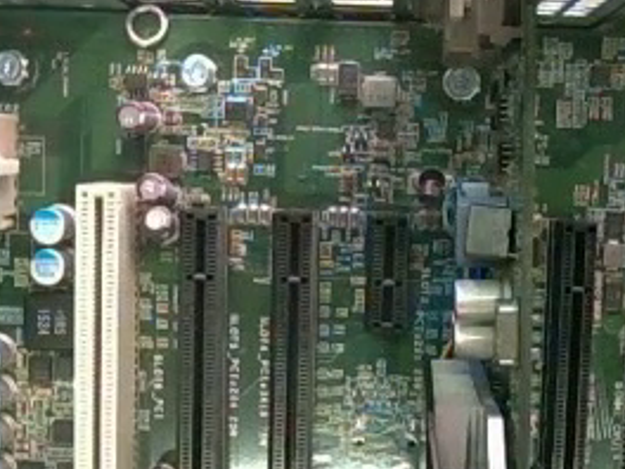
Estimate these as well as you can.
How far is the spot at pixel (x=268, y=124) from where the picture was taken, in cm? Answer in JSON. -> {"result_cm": 20.9}
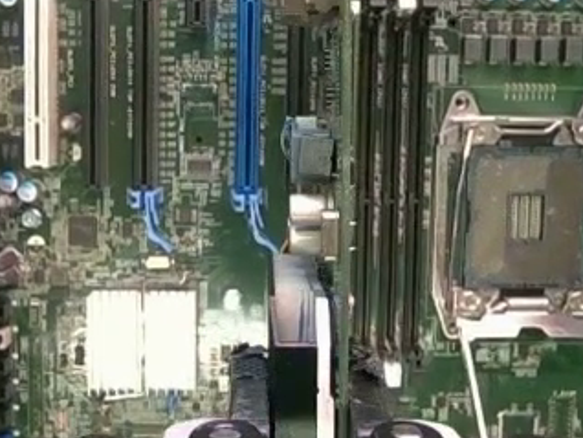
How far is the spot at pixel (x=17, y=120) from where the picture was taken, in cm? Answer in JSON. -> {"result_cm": 28.4}
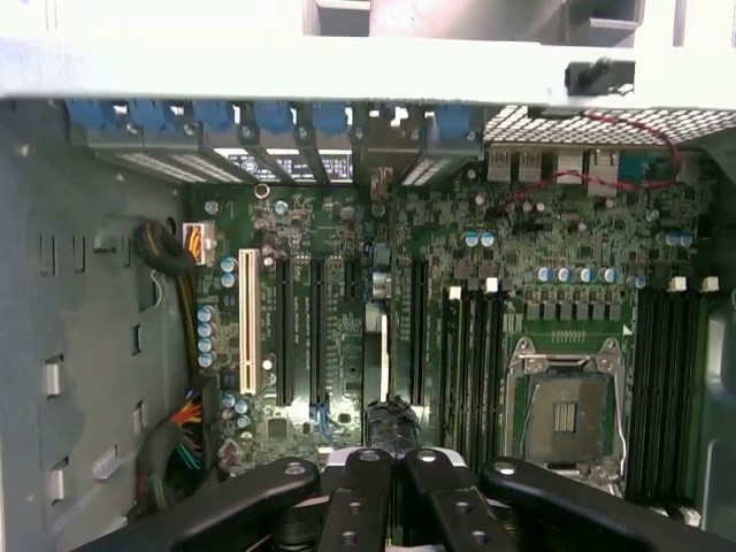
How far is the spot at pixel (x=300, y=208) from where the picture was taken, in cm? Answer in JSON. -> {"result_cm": 27.3}
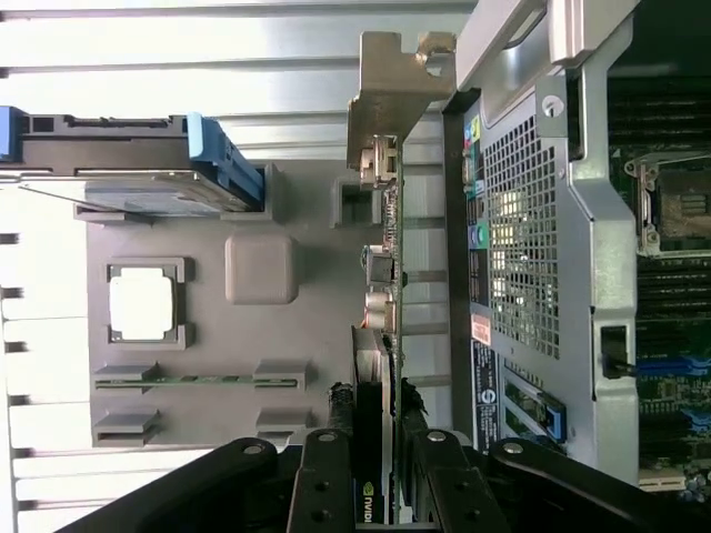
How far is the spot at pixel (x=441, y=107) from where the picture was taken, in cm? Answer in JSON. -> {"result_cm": 32.1}
